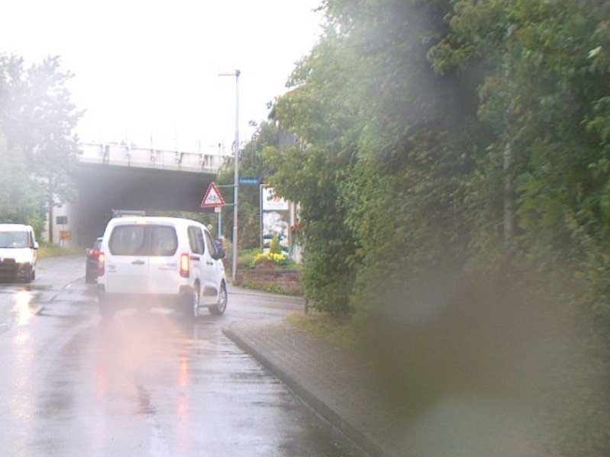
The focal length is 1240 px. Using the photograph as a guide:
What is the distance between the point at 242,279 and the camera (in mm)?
38697

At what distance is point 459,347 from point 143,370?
11220 mm

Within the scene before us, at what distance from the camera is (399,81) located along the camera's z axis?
12.1 metres

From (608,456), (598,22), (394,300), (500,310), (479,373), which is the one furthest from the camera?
(394,300)

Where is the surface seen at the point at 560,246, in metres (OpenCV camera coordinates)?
(1.77, 0.12, 9.00)

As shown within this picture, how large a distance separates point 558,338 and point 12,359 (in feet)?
27.2

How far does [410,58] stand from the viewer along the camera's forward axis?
463 inches

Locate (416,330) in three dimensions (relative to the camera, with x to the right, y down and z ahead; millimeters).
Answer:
(1183, 1048, 13585)

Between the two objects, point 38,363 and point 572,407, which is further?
point 38,363

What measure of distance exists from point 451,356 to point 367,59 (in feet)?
8.92

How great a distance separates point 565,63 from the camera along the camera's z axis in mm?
8555

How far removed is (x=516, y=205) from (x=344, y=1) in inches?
88.9

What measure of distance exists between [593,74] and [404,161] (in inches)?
205

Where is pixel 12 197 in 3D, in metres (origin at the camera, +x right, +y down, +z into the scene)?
(-18.21, -1.87, 75.98)

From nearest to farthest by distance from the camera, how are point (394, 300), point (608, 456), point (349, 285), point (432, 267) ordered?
point (608, 456) → point (432, 267) → point (394, 300) → point (349, 285)

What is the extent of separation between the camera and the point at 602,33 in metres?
7.22

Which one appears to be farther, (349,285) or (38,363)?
(349,285)

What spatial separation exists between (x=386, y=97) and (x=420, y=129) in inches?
20.2

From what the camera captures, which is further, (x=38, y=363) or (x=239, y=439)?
(x=38, y=363)

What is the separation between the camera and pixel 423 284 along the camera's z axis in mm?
12491

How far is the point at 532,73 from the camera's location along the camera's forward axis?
29.0ft

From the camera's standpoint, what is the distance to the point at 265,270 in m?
38.2

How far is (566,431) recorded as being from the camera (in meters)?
8.10
